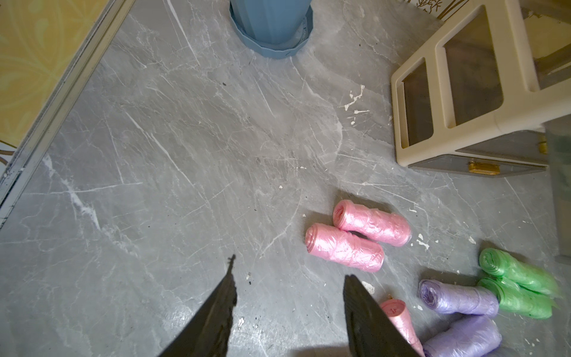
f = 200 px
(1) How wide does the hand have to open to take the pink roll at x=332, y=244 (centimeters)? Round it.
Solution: 4 cm
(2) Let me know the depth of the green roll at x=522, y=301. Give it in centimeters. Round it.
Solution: 29 cm
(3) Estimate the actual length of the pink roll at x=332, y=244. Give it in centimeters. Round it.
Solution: 10 cm
